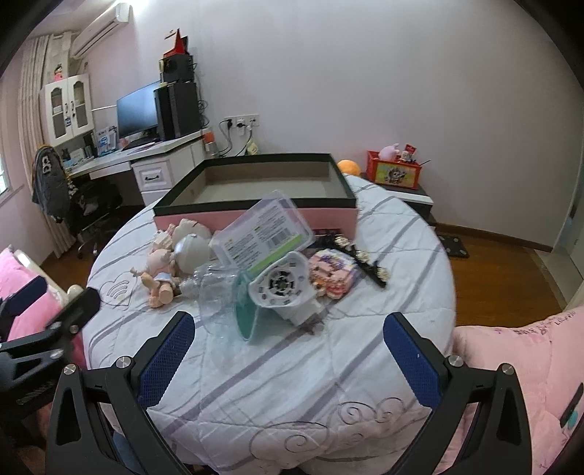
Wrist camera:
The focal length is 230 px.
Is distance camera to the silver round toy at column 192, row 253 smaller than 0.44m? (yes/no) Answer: yes
